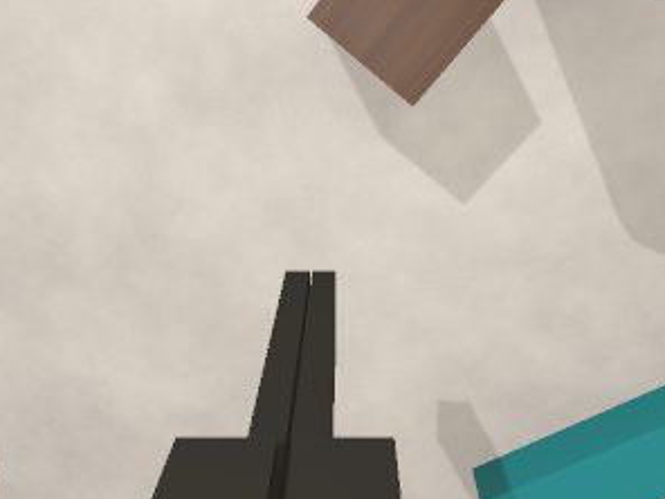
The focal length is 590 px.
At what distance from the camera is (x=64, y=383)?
31.9 centimetres

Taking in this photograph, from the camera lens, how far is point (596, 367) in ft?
0.987

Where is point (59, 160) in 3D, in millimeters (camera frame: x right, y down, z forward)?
(-124, -42, 270)

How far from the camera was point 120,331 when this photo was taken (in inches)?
12.00

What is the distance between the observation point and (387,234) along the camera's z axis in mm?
277

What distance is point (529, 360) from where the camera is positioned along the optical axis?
0.301m

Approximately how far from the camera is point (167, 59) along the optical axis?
9.83 inches

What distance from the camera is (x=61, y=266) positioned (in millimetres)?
292

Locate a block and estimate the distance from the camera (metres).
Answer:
(405, 3), 0.191 metres

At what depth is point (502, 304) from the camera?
0.948 ft
